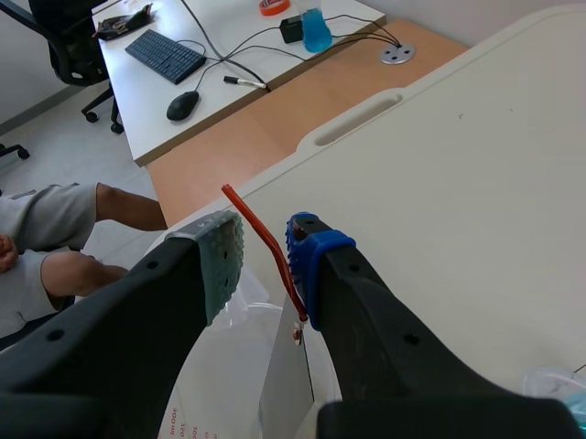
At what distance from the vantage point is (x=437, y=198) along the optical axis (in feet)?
0.937

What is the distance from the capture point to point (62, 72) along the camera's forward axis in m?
1.986

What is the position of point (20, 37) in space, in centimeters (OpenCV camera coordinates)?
(-180.1, -116.6, 229.0)

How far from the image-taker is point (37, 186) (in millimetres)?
2133

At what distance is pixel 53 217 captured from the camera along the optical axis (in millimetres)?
1062

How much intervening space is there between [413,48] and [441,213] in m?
0.610

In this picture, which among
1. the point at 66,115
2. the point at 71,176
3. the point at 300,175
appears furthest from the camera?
the point at 66,115

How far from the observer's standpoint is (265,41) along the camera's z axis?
92.4cm

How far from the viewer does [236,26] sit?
3.359 feet

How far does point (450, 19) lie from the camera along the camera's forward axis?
0.718m

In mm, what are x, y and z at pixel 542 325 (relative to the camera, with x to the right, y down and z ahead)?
(148, 66, 215)

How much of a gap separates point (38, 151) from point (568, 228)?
290.3 cm

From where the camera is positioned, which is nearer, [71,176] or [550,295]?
[550,295]

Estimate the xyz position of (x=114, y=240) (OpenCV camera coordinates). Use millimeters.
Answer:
(-879, 112, 1704)

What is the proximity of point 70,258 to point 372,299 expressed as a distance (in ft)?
3.488

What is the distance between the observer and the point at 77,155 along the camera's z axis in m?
2.191

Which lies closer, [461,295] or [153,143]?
[461,295]

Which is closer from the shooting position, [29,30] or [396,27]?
[396,27]

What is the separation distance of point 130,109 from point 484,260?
94.9cm

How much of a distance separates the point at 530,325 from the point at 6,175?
9.682 feet

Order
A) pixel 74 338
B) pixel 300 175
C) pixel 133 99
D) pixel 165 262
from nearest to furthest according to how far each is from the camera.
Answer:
pixel 74 338 → pixel 165 262 → pixel 300 175 → pixel 133 99

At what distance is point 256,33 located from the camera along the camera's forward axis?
96.1 cm
